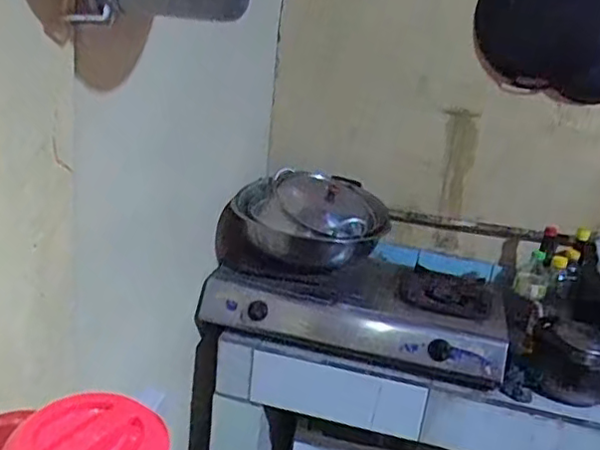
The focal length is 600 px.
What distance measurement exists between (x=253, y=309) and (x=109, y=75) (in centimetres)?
69.0

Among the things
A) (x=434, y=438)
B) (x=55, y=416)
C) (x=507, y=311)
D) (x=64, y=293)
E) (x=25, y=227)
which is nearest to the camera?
(x=55, y=416)

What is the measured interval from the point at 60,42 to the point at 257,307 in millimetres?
800

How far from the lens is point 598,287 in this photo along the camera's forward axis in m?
1.50

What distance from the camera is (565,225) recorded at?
260.5 centimetres

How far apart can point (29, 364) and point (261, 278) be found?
0.69 metres

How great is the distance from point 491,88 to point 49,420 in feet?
6.19

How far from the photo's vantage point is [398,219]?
1752 mm

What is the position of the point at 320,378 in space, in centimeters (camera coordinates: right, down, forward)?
(4.9, 35.7, 140.3)

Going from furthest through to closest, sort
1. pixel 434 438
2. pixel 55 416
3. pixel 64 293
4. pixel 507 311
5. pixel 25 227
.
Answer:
1. pixel 507 311
2. pixel 434 438
3. pixel 64 293
4. pixel 25 227
5. pixel 55 416

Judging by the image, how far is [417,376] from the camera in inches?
53.33

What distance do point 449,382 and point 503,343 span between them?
0.515ft

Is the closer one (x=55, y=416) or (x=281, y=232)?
(x=55, y=416)

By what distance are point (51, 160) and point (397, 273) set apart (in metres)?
1.00

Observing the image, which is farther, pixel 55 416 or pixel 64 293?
pixel 64 293

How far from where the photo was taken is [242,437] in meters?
1.50

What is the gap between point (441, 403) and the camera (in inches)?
53.08

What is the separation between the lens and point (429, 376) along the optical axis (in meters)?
1.35

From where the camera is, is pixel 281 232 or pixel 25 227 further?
pixel 281 232

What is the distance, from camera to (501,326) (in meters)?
1.47

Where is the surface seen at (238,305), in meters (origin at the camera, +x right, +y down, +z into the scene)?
(-0.147, 0.192, 1.446)

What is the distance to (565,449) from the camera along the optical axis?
4.330 feet

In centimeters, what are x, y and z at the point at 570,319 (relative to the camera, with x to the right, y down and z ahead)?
(64.9, 22.6, 145.3)
